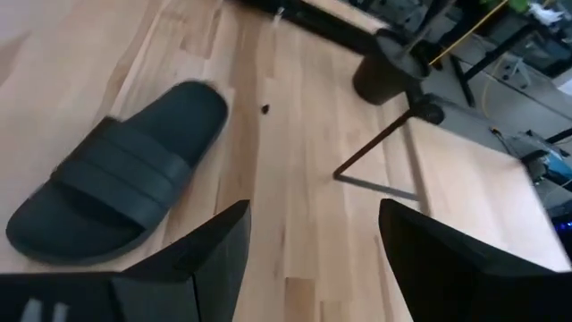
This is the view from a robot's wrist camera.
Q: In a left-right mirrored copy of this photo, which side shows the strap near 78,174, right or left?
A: right
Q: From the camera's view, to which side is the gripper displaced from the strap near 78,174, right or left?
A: right
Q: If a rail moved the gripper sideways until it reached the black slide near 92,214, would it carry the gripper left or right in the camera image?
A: left
